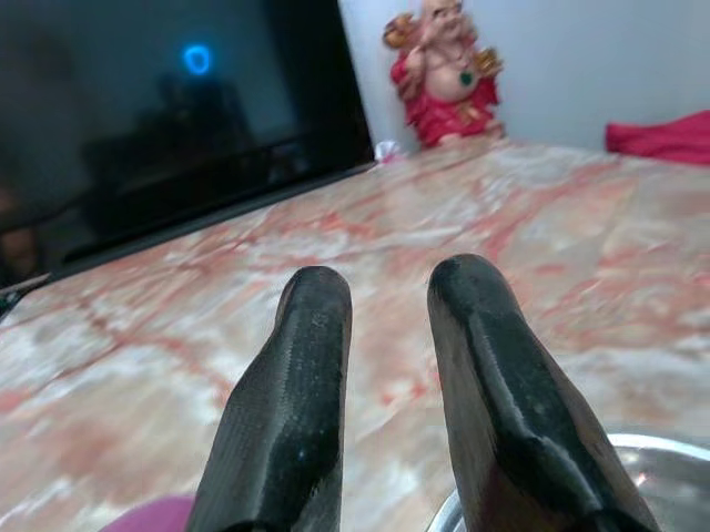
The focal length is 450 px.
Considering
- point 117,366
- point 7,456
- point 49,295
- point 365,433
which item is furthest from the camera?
point 49,295

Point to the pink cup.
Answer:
(150, 519)

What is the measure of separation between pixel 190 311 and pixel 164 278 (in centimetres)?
14.6

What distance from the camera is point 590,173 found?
1.900ft

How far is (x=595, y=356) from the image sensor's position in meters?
0.30

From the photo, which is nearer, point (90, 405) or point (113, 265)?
point (90, 405)

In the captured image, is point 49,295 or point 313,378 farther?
point 49,295

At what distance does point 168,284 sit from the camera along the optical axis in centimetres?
60.8

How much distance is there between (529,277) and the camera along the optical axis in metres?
0.40

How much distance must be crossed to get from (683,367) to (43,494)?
0.44 metres

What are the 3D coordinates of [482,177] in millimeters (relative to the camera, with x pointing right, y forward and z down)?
(185, 667, -130)

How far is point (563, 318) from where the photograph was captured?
13.31 inches

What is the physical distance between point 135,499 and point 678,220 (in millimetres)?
512

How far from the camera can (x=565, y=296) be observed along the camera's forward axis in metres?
0.36

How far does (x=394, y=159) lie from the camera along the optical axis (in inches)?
50.28

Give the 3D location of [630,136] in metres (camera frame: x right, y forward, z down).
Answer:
(0.513, 0.832, -0.240)

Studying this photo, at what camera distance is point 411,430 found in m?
0.28

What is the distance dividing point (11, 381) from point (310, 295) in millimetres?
542
